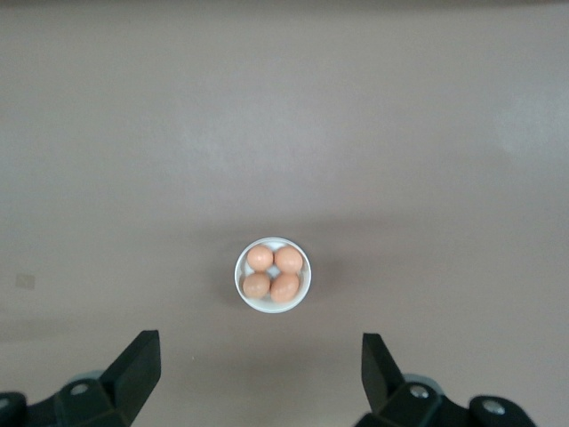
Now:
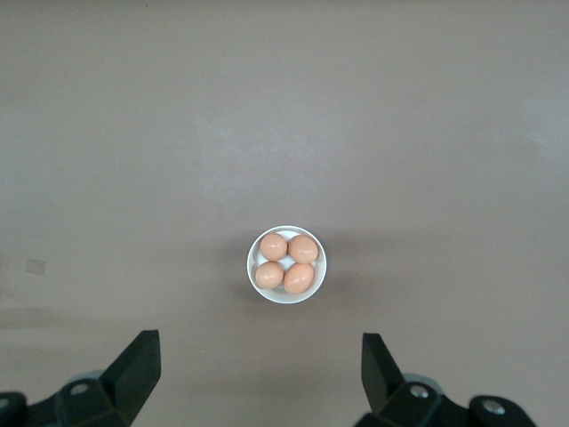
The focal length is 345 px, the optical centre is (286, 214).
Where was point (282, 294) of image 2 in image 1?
[269, 302]
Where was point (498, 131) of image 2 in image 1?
[473, 142]
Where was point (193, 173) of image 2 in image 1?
[180, 186]
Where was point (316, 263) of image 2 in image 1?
[302, 272]
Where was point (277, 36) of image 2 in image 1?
[260, 51]
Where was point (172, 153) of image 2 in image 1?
[159, 168]
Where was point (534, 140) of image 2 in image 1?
[506, 151]
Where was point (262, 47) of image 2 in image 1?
[245, 62]
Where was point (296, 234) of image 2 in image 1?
[282, 245]
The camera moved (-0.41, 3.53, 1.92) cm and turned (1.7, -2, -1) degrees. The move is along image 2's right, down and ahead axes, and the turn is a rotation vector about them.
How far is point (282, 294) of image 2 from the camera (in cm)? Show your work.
Same point in image 1: (269, 302)
Lens distortion: small
Without the rotation = (269, 302) rotated by (-1.7, 2, 1) degrees = (279, 313)
Parallax in y = 313 - 294 = 19 px
Pixels from centre = 313 - 214 = 99 px
Depth = (focal length * move down - pixels from centre * move ahead) / parallax = (345 * 3.53 - 99 * 1.92) / 19 = (1217.85 - 190.08) / 19 = 1027.77 / 19 = 54.1 cm
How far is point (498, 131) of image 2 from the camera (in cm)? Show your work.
Same point in image 1: (473, 142)
Lens distortion: small
Without the rotation = (473, 142) rotated by (-1.7, 2, 1) degrees = (489, 155)
Parallax in y = 155 - 131 = 24 px
Pixels from centre = 155 - 214 = -59 px
Depth = (focal length * move down - pixels from centre * move ahead) / parallax = (345 * 3.53 - (-59) * 1.92) / 24 = (1217.85 - (-113.28)) / 24 = 1331.13 / 24 = 55.5 cm
